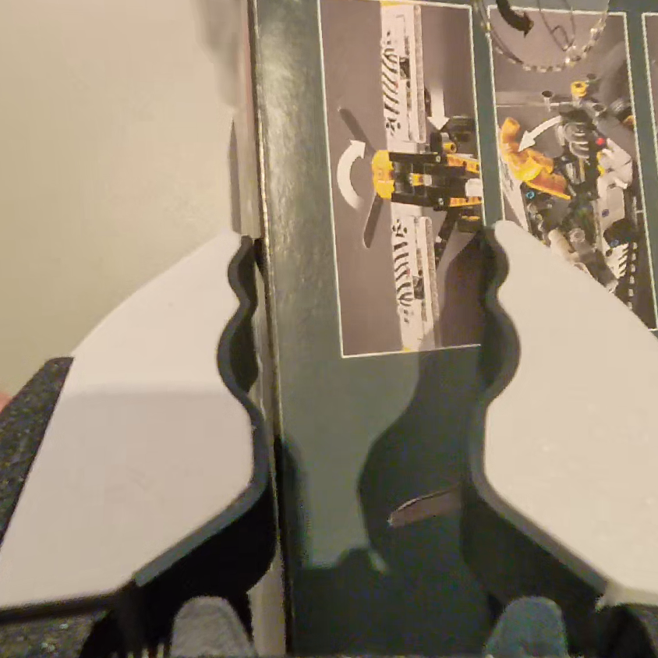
The distance of the point at <141, 560> from the dark green box @ <540, 182> is about 12 cm.
Between the dark green box @ <540, 182> and the point at <206, 234>, the object deeper in the scene is the point at <206, 234>.
Measured from the camera, the closer of the point at <488, 500> and the point at <65, 249> is the point at <488, 500>.
Along the camera's viewing axis, the point at <141, 560> is 7 cm out.
Of the two, the point at <72, 578> and the point at <390, 334>, the one nearest the camera is the point at <72, 578>.
The camera is separated from the point at <637, 140> by 15 cm.
From the point at <390, 334> to the point at <65, 249> it is 12 cm.
A straight line from the point at <637, 140> to the point at <72, 578> would be 15 cm long.
